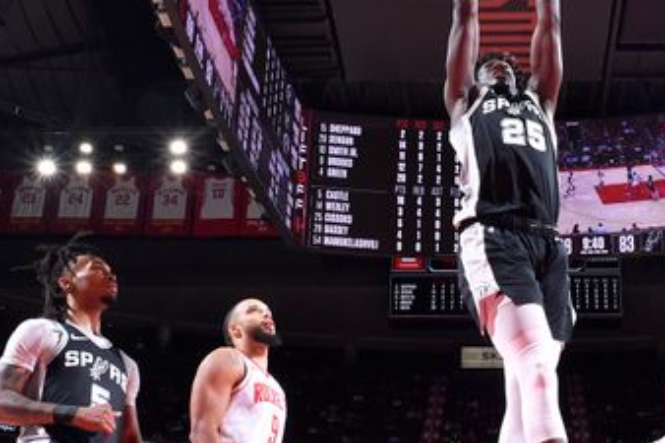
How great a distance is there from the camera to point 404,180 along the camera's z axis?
1853 cm

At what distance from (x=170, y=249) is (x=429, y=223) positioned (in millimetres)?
14914

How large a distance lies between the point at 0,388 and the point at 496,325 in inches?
78.5

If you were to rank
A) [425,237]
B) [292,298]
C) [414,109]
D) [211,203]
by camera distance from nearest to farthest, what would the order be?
[425,237], [414,109], [211,203], [292,298]

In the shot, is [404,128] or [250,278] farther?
[250,278]

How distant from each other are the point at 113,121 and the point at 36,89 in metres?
1.95

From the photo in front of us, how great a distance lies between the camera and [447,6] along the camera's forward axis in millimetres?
18438

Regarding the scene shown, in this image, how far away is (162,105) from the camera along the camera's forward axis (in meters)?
31.7

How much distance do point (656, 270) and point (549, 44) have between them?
83.8ft

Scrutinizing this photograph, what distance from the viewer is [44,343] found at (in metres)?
5.07

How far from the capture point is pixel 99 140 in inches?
1173

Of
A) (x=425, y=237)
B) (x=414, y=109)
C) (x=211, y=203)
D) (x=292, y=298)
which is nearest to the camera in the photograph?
(x=425, y=237)

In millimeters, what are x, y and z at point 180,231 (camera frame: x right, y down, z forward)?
(-3320, 240, 27514)

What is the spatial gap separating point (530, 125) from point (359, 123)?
13.4m

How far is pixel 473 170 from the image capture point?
17.6ft

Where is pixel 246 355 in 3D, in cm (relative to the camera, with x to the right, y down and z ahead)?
(-40, 64, 587)

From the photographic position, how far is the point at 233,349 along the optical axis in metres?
5.82

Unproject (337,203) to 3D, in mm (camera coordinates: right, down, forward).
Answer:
(87, -258, 18284)

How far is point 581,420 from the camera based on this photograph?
33.0m

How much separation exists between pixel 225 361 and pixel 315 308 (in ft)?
90.6

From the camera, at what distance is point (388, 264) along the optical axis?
30187mm

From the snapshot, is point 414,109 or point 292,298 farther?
point 292,298
